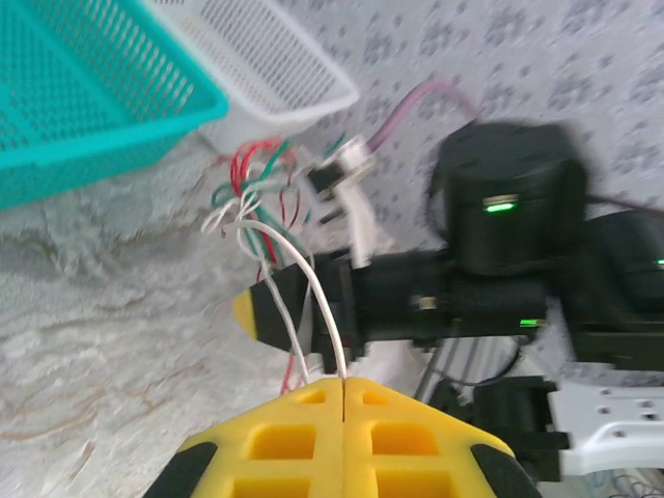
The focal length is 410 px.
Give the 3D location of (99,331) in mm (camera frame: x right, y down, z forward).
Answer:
(-188, 65, 319)

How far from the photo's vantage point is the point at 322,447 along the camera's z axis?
6.3 centimetres

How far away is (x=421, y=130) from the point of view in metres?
0.61

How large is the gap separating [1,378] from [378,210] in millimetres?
547

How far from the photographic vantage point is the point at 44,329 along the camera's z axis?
0.30 m

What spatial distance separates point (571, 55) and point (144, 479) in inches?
24.21

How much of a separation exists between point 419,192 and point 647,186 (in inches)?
11.80

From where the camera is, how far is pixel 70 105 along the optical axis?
419 mm

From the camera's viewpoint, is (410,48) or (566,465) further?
(410,48)

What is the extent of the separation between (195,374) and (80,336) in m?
0.09

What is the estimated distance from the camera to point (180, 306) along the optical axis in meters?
0.37

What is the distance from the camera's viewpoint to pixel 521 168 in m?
0.17

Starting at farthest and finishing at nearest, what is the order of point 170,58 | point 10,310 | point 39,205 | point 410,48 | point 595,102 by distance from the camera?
point 410,48, point 595,102, point 170,58, point 39,205, point 10,310

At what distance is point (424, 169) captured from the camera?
2.084 feet

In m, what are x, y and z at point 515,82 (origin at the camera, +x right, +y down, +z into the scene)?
(0.233, -0.219, 0.529)

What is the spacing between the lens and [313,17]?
61.3 cm

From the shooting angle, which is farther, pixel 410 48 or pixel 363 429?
pixel 410 48

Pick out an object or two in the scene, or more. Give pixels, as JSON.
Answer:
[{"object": "knot", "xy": [254, 202]}, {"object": "white cable", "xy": [324, 311]}]
